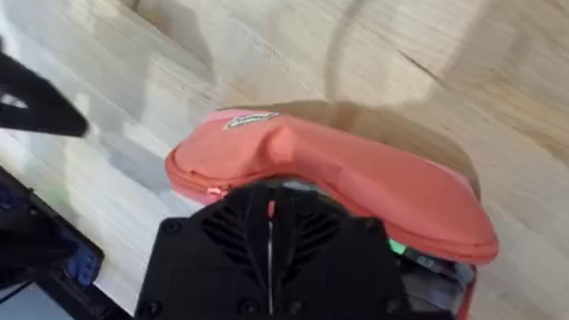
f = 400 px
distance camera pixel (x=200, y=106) 33.8 cm
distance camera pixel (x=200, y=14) 30.5 cm
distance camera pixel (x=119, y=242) 45.6 cm
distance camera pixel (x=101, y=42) 35.3 cm
